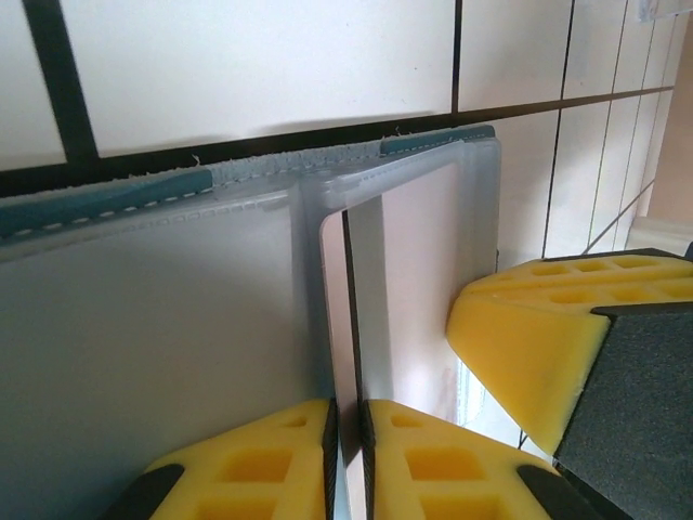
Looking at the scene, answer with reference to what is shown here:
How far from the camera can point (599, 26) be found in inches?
8.41

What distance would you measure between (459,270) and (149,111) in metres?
0.10

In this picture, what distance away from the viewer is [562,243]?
0.24 meters

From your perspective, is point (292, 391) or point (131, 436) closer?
point (131, 436)

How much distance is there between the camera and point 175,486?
59 mm

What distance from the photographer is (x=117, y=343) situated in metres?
0.06

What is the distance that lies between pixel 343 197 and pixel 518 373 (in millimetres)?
64

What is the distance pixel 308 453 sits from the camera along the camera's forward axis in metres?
0.07

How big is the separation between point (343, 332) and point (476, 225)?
68 mm

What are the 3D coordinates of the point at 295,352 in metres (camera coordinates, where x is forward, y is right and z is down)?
(0.084, -0.010, 0.018)

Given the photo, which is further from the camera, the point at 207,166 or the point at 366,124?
the point at 366,124

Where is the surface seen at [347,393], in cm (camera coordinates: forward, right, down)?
(9.1, 0.1, 2.8)

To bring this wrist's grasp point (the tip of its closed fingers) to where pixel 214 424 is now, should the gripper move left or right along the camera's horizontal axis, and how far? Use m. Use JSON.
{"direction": "left", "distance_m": 0.024}

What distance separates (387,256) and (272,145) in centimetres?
3.8

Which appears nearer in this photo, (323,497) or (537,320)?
(323,497)

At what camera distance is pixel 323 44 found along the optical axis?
0.268 ft

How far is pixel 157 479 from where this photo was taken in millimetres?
60

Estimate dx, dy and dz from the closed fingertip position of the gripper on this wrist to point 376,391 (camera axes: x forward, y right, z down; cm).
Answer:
(1.2, 0.6, -0.2)

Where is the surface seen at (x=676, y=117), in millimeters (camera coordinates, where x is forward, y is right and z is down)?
(500, 391, -171)

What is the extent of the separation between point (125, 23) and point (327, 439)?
0.229 feet

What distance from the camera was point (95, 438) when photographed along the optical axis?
2.35 inches

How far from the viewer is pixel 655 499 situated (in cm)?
9.6

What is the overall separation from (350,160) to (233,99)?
0.092 feet

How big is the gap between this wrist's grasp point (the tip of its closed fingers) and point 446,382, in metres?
0.06

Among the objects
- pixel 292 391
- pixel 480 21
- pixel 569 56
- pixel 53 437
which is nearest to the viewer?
pixel 53 437

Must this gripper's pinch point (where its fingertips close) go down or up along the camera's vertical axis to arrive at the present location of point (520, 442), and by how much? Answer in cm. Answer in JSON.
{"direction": "down", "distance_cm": 7.8}

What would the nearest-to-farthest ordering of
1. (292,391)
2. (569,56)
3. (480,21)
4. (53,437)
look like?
1. (53,437)
2. (292,391)
3. (480,21)
4. (569,56)
